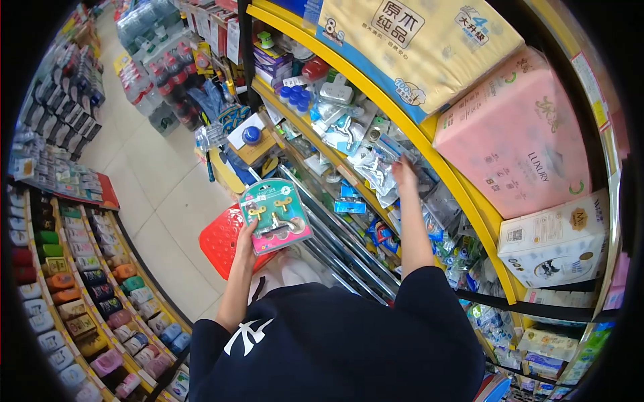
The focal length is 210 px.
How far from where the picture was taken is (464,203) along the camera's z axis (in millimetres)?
355

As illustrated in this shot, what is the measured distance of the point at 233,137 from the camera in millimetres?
833

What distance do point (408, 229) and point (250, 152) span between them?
724 mm

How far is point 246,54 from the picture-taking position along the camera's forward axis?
0.511m

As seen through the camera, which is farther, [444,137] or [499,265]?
[499,265]

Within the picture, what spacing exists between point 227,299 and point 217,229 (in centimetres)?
53.8

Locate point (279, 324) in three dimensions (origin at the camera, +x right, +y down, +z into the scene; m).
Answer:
(-0.052, 0.152, 0.228)

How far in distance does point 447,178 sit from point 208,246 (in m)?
0.912

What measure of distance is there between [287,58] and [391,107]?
1.467 feet

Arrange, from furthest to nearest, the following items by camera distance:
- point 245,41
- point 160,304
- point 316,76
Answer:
point 160,304
point 316,76
point 245,41

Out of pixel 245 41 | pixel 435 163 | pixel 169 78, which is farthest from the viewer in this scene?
pixel 169 78

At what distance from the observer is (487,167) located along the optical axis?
0.890ft

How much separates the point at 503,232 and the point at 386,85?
16.40 inches

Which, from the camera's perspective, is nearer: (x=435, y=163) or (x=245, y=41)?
(x=435, y=163)

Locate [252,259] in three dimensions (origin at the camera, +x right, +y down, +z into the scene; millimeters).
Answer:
(-154, 122, 441)

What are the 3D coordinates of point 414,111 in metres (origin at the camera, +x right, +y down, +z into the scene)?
(0.172, -0.171, 0.316)

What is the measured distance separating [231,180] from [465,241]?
109.6 centimetres

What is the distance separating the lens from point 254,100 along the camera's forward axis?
0.828 meters

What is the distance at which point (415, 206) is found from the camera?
0.445 m

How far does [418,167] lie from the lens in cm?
60.8

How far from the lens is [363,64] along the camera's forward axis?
311 mm

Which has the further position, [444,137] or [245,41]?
[245,41]

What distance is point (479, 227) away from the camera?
35.5 centimetres
